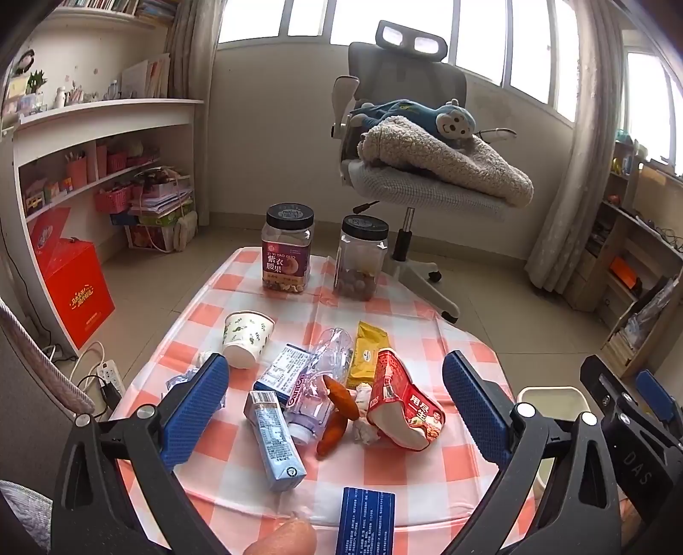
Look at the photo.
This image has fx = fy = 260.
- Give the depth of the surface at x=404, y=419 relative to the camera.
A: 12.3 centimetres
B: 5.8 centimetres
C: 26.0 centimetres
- C
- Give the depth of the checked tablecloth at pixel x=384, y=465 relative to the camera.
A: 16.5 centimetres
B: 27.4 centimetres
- B
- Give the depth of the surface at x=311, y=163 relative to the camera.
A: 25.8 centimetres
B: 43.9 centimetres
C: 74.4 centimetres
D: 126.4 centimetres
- D
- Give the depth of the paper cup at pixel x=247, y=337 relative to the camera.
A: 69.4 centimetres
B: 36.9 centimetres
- B
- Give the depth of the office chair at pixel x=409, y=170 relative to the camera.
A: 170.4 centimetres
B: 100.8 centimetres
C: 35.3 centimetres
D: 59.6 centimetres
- D
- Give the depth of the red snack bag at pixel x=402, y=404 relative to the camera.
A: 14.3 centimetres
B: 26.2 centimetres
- B
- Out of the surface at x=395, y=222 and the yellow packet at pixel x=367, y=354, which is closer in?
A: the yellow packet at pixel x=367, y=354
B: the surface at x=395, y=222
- A
